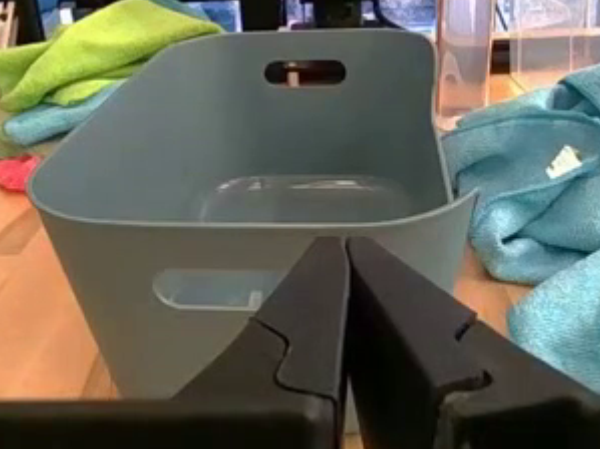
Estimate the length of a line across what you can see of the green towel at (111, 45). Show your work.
Actual span: about 18.7 cm
Edge pixels: (0, 90), (187, 16)
Apparent span = sqrt((187 - 0)^2 + (90 - 16)^2) = 201 px
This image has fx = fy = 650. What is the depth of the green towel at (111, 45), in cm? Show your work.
Distance = focal length * actual span / apparent span = 650 * 18.7 / 201 = 60.5 cm
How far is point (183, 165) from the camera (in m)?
0.455
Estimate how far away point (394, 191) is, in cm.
47.9
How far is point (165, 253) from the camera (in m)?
0.236
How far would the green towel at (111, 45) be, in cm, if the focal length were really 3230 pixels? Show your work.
Distance = focal length * actual span / apparent span = 3230 * 18.7 / 201 = 300.5 cm
